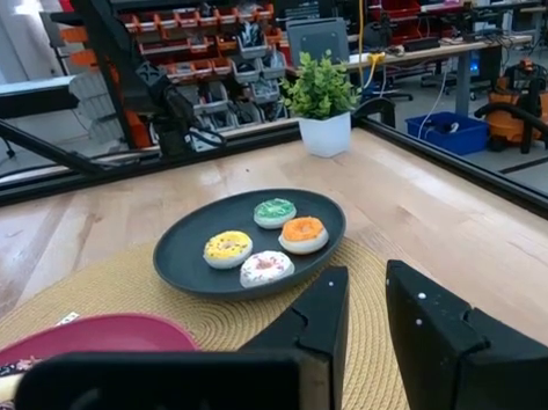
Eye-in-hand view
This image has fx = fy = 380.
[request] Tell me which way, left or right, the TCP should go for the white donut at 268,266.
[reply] left
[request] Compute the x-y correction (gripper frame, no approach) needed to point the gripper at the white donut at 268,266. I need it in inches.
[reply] left by 2.6; down by 4.4
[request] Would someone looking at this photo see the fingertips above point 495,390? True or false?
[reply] True
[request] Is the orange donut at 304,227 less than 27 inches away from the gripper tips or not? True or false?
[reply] True
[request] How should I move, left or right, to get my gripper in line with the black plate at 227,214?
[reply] left
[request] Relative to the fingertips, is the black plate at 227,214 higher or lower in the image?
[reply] Higher
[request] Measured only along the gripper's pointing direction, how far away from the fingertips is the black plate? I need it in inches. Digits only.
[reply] 12.7
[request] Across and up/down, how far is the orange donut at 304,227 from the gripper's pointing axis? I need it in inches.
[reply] left by 1.5; down by 3.8
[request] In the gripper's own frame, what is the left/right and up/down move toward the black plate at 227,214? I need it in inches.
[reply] left by 5.3; down by 4.2
